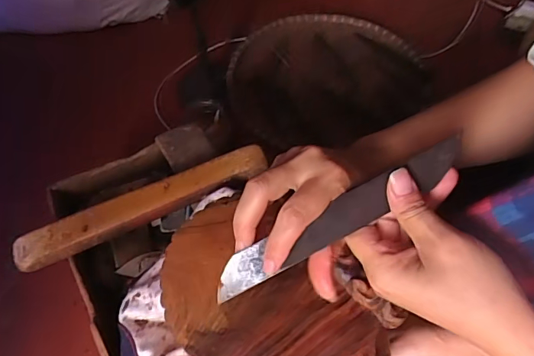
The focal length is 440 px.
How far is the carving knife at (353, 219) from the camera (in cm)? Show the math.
Edges: (219, 284), (458, 153)
Real span parallel to the image plane ≈ 18.1 cm
Span in the image = √((458 − 219)² + (284 − 153)²) = 273 px
Distance from the camera = focal length × real span ÷ span in the image = 440 × 18.1 ÷ 273 = 29.2 cm
